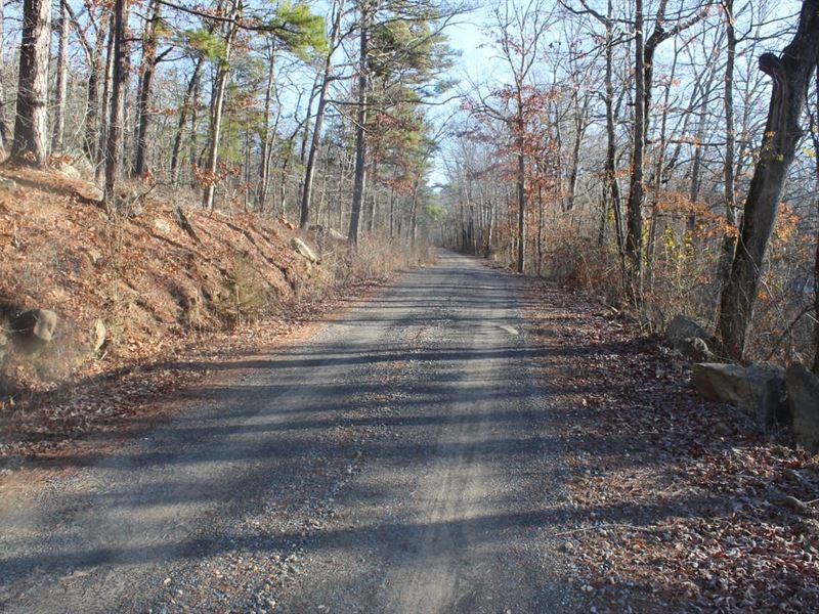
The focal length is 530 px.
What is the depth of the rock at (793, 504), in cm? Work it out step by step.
Edges: (778, 497), (810, 512)
Actual span ≈ 28.3 cm
Apparent span = √((810 − 778)² + (512 − 497)²) = 35 px
Distance = focal length × actual span / apparent span = 530 × 28.3 / 35 = 428.5 cm
